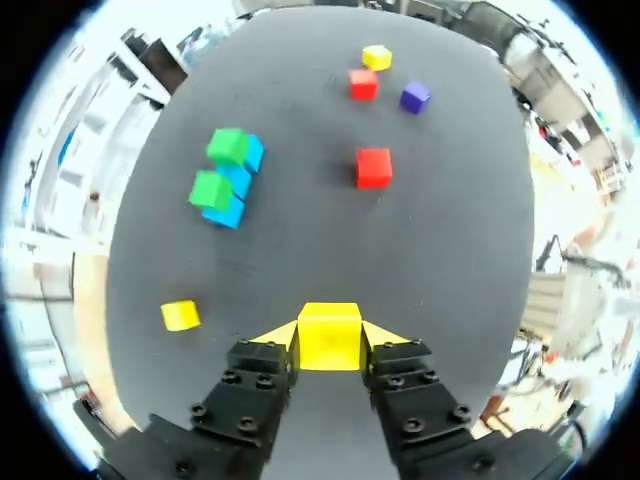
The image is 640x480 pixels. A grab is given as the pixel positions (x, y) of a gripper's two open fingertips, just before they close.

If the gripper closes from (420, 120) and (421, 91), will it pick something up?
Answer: Yes

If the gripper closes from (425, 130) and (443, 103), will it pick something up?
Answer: No

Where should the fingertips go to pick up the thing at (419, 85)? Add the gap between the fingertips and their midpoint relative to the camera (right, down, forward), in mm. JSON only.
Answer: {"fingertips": [[398, 92], [431, 113]], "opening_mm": 52, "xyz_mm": [112, -187, 214]}

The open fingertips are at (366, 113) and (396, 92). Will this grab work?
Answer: No

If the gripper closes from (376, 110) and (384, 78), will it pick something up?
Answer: No

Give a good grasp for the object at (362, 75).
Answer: [[341, 90], [381, 90]]

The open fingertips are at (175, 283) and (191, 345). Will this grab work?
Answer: Yes

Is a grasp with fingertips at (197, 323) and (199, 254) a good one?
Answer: No

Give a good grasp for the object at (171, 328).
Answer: [[178, 284], [190, 342]]

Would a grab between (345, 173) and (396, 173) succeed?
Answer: Yes

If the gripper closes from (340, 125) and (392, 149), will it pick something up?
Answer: No

